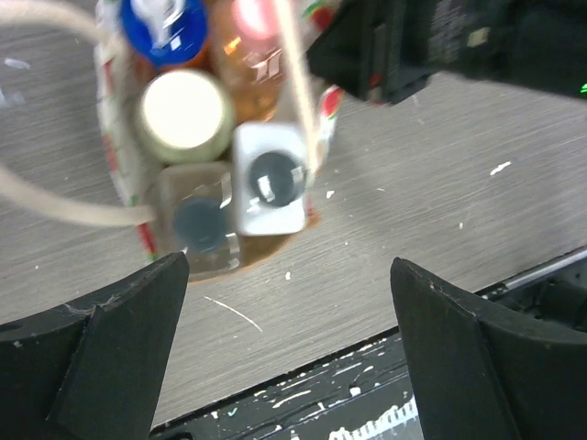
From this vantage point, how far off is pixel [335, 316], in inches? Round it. Somewhere near 17 in.
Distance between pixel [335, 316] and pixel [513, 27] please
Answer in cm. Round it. About 35 cm.
